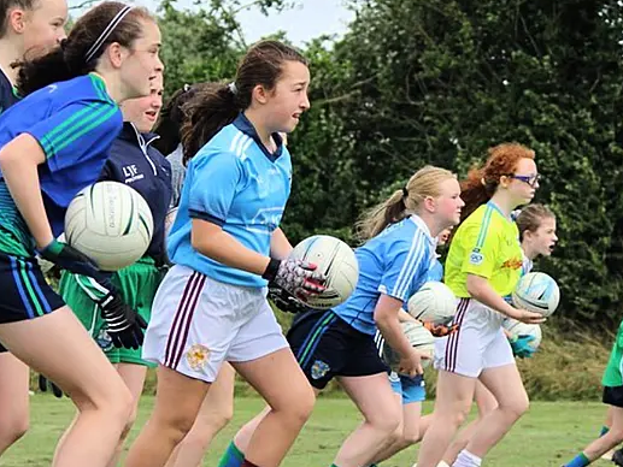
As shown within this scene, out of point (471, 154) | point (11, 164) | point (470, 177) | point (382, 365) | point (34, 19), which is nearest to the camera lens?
point (11, 164)

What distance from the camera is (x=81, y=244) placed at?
196 inches

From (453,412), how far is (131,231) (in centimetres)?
429

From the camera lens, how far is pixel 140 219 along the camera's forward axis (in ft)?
16.9

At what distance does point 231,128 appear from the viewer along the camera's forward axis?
5.84 m

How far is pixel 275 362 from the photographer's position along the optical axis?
5828 millimetres

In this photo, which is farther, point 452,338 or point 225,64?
point 225,64

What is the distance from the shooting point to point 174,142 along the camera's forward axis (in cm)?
800

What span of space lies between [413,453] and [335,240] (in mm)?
7250

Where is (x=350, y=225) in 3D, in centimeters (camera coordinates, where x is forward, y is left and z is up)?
(2531, -64, 13)

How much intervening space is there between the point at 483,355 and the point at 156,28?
4.41m

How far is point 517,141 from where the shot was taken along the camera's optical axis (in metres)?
23.2

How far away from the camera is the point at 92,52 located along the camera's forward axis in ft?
17.0

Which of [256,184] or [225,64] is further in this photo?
[225,64]

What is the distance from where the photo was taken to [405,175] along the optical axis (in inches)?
981

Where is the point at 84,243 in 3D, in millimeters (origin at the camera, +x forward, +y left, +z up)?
(4971, 728, -33)

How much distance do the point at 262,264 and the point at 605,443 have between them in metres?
5.33

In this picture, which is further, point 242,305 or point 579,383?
point 579,383

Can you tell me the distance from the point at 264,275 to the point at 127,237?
26.4 inches

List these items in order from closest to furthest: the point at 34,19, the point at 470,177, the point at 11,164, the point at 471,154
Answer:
1. the point at 11,164
2. the point at 34,19
3. the point at 470,177
4. the point at 471,154

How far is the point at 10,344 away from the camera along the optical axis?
468cm

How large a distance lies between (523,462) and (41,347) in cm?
771

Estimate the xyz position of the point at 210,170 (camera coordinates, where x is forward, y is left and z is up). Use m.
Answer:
(5.64, 0.37, 0.23)
